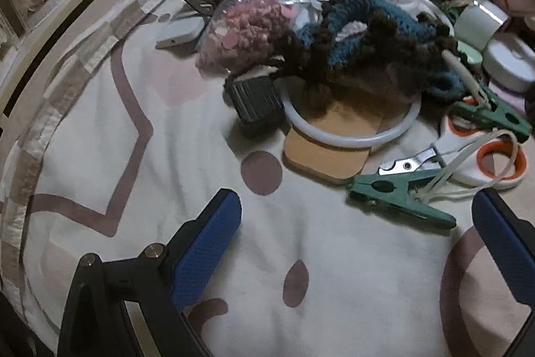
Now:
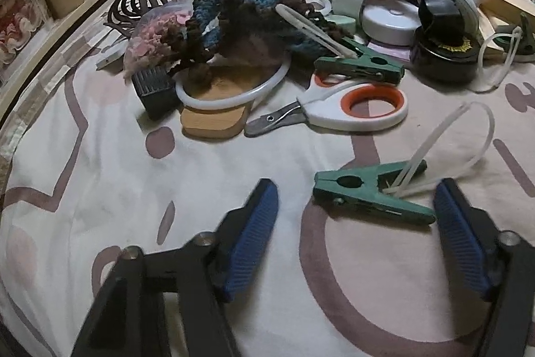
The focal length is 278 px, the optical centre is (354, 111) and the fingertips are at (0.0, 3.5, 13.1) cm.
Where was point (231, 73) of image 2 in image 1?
[351, 99]
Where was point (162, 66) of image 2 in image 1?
[258, 67]
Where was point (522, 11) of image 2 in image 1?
out of view
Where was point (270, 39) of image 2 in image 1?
[406, 73]
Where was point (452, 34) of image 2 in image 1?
out of view
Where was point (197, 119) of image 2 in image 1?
[315, 153]
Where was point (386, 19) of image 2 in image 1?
[510, 62]
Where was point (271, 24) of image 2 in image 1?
[424, 63]
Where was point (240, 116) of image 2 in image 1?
[367, 156]
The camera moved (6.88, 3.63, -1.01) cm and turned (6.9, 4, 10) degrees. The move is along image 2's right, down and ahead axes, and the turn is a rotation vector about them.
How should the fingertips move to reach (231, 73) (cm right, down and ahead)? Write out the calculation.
Match in image 1: (351, 99)
Lens distortion: too large to triangulate
Estimated depth ≈ 16.4 cm
Right of the camera ≈ -7.9 cm
Down from the camera ≈ -2.4 cm
Offset = (right, down, depth) - fingertips = (-7.9, -2.4, 16.4) - (0.0, 3.5, 13.1) = (-7.9, -5.9, 3.3) cm
Between the fingers? no
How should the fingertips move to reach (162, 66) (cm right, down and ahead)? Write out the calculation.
Match in image 1: (258, 67)
Lens distortion: too large to triangulate
Estimated depth ≈ 16.4 cm
Right of the camera ≈ -13.9 cm
Down from the camera ≈ -3.3 cm
Offset = (right, down, depth) - fingertips = (-13.9, -3.3, 16.4) - (0.0, 3.5, 13.1) = (-13.9, -6.8, 3.3) cm
Between the fingers? no
